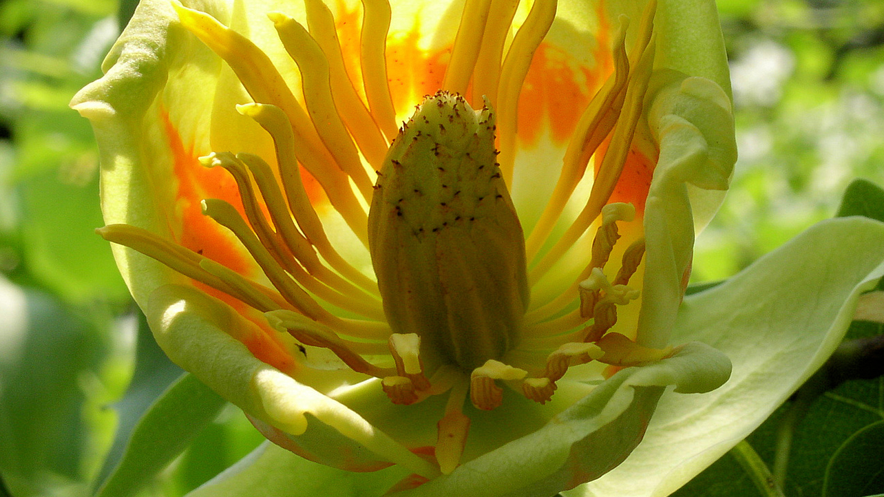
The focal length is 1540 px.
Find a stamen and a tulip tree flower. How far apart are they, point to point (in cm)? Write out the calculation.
Stamen: at (607, 166), depth ≈ 13.7 cm
Tulip tree flower: at (451, 202), depth ≈ 13.7 cm
Gap in the image plane ≈ 1.4 cm
Depth gap = 13.7 - 13.7 = 0.0 cm
Distance = √(gap in the image plane² + depth gap²) = √(1.4² + 0.0²) = 1.4 cm
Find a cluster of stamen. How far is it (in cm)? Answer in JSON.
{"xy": [427, 202], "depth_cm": 13.7}
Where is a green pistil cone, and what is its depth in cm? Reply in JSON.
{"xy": [449, 237], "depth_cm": 13.8}
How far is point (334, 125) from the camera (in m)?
0.146
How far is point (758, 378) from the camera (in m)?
0.141
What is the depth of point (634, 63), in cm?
13.6
